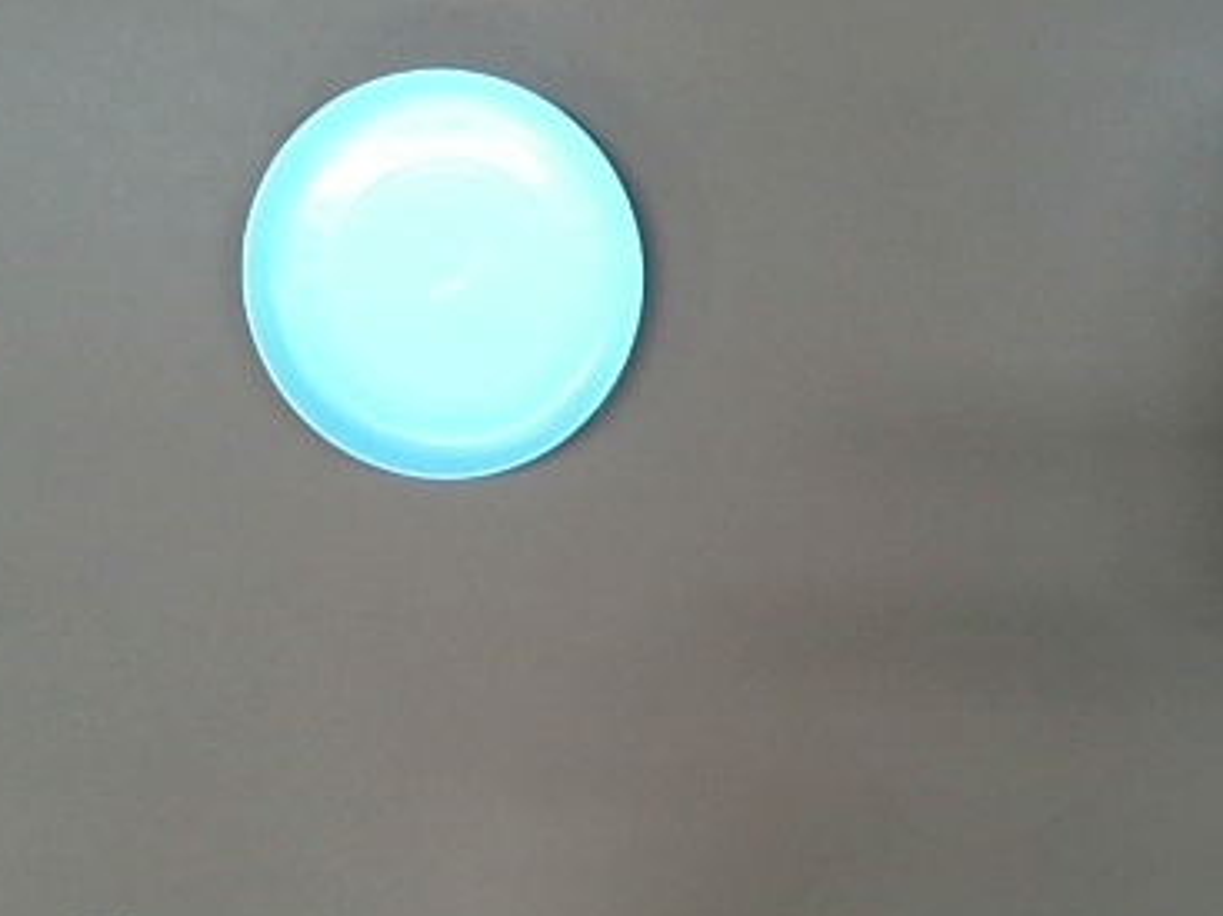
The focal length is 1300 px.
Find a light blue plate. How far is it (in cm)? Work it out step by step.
Pixel: (444, 238)
Opposite edges: (443, 71), (443, 477)
Size in pixels = 477 − 71 = 406 px
True size ≈ 18.4 cm
Depth = focal length × true size ÷ size in pixels = 1300 × 18.4 ÷ 406 = 58.9 cm
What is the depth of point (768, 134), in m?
0.585
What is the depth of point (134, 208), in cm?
60.9
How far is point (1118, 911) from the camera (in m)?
0.655
